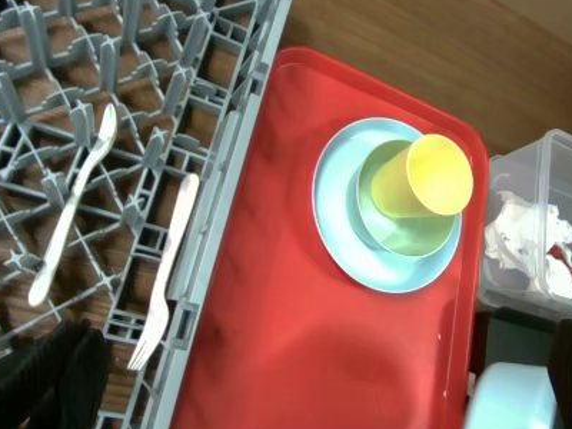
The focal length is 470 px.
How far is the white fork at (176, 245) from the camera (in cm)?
36.5
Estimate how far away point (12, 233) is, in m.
0.335
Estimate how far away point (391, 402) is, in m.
0.453
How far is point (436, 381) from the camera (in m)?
0.481
